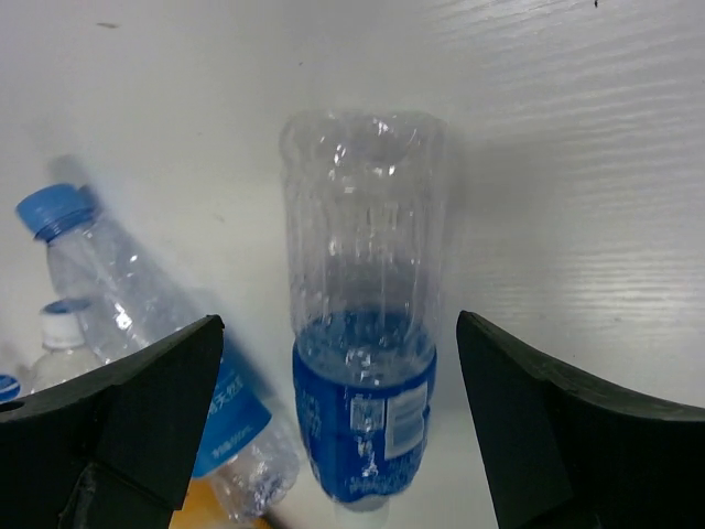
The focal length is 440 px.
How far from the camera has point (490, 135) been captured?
170mm

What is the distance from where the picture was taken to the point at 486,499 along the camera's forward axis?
0.24 meters

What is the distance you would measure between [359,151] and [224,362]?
0.14 metres

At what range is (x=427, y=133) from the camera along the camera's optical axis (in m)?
0.18

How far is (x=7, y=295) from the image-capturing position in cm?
32.6

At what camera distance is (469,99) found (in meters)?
0.17

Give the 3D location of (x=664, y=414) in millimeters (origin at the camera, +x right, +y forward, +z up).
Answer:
(46, 63, -22)

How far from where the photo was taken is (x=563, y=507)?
0.08 m

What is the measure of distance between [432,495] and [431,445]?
0.04 meters

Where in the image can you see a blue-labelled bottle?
[364,332]

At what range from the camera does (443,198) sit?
186 mm

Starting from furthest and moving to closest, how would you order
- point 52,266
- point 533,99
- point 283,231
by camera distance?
point 52,266 → point 283,231 → point 533,99

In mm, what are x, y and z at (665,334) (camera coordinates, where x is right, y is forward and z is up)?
(128, 177, -27)

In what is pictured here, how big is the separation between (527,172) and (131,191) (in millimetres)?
207

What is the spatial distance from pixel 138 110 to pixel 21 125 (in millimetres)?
90

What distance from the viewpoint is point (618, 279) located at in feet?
0.57

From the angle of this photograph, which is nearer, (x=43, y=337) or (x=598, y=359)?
(x=598, y=359)

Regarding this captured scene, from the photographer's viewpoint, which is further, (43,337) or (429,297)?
(43,337)
